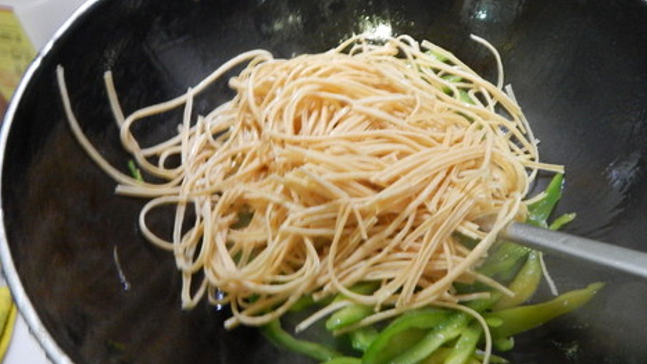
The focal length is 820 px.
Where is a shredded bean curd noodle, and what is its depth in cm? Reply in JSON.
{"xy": [333, 178], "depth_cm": 33.6}
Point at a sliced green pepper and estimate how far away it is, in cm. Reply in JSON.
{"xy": [539, 311], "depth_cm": 32.2}
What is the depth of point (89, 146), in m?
0.322
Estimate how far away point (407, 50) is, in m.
0.391
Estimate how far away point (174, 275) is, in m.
0.331
